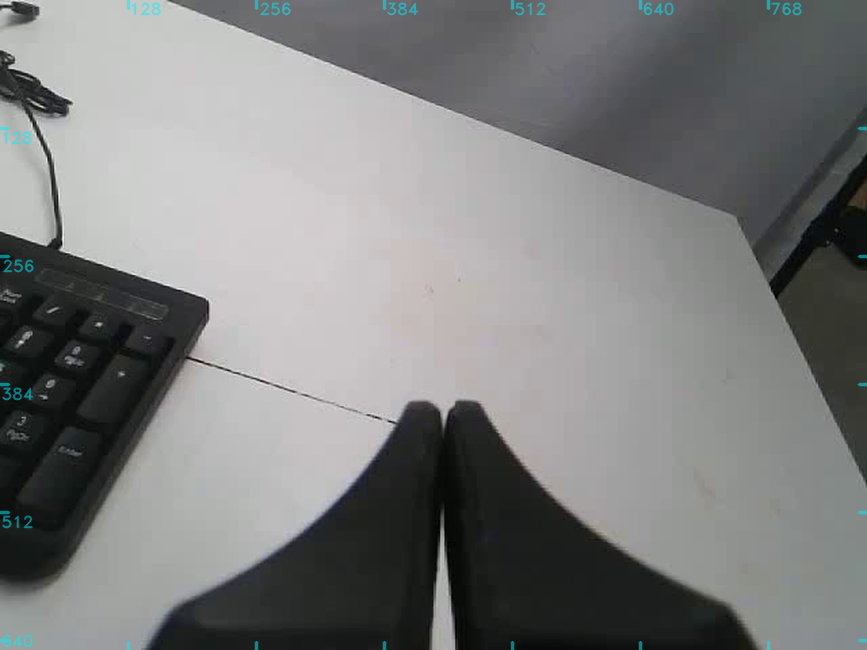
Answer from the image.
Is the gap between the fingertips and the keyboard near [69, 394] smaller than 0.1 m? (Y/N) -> N
